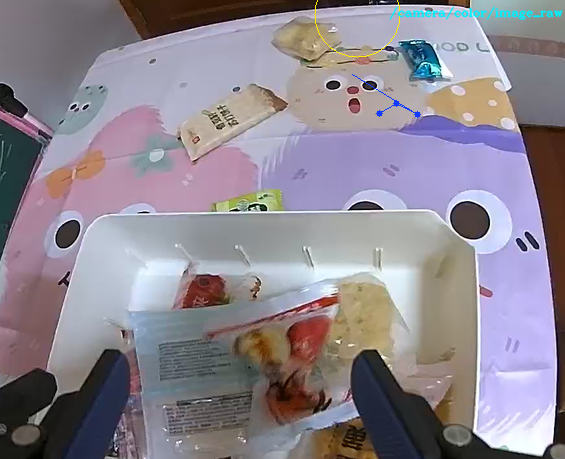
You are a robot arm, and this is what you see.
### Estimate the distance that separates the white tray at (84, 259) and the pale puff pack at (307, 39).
38.2 centimeters

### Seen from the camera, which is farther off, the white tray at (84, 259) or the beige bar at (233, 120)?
the beige bar

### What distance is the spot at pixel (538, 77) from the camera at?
95.7 centimeters

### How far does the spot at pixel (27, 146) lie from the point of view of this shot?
72.7 centimeters

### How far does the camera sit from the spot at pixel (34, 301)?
41.3 centimeters

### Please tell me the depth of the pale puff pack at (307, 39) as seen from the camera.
47.8 centimeters

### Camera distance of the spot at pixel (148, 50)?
61.2 centimeters

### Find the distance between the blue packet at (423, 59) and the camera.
42.5 centimeters

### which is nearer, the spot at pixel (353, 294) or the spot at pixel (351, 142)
the spot at pixel (353, 294)

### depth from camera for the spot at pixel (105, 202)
45.9 centimeters

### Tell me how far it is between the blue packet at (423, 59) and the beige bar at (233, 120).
24.4 centimeters

